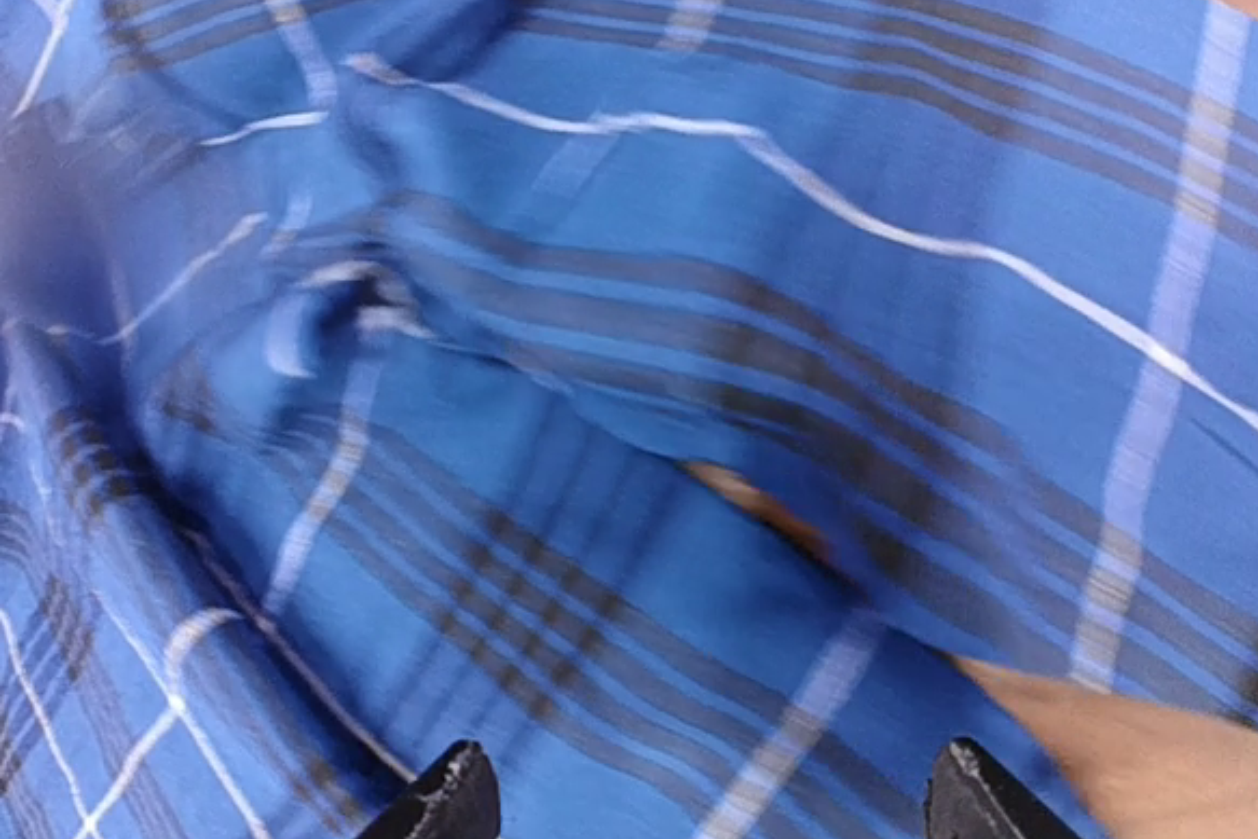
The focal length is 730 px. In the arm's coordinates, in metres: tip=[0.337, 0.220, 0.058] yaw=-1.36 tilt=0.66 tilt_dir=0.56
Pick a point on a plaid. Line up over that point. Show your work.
Plaid: at (439, 208)
Spot straight below the gripper: (772, 715)
Offset right in the picture ≈ -0.072 m
Offset up in the picture ≈ 0.113 m
Picture right, in the arm's axes = (cos(yaw), sin(yaw)) = (cos(-1.36), sin(-1.36)) = (0.209, -0.978)
Picture up, in the arm's axes = (-sin(yaw), cos(yaw)) = (0.978, 0.209)
Move = offset right × picture right + offset up × picture up = -0.072 × (0.209, -0.978) + 0.113 × (0.978, 0.209) = (0.095, 0.094) m
New position = tip + move = (0.337, 0.220) + (0.095, 0.094) = (0.432, 0.314) m
Length of the move = √(0.095² + 0.094²) = 0.134 m
Lined up before the move (within 0.02 m)? 0.134 ≥ 0.02, so no
